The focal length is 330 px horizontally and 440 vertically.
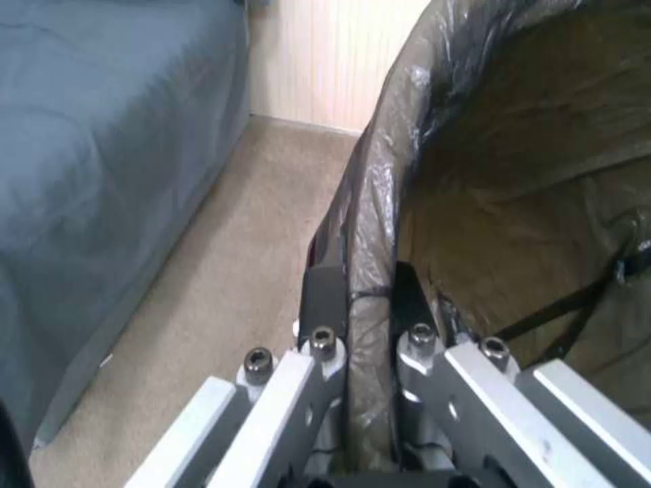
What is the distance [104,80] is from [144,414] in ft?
1.299

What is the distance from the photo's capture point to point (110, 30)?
0.591 metres

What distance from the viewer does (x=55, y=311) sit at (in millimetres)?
400

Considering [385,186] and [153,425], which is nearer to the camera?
[385,186]

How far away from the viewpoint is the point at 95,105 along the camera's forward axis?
1.496 ft

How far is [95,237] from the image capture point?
1.449ft

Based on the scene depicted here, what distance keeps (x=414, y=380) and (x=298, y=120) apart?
0.955m

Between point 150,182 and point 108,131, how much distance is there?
9.3 centimetres

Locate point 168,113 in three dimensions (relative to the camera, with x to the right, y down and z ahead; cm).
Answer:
(-26.0, -16.8, 55.1)

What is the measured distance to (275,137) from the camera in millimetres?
957

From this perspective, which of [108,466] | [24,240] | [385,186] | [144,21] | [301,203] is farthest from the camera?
[301,203]

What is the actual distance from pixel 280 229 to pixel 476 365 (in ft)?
2.258

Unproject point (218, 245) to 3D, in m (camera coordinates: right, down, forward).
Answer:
(-0.232, -0.005, 0.725)

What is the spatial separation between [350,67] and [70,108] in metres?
0.622

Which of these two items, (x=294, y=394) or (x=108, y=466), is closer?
(x=294, y=394)

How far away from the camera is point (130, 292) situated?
1.966 ft

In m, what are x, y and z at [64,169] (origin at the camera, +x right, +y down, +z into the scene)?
(-0.315, -0.071, 0.399)

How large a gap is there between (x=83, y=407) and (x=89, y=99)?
0.368m

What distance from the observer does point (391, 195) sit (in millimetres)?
113

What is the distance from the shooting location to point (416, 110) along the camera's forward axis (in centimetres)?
11.9

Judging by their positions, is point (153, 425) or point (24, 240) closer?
point (24, 240)

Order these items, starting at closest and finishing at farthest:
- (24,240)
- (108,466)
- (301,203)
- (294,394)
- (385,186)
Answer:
(294,394) < (385,186) < (24,240) < (108,466) < (301,203)

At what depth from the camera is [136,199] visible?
0.504 meters
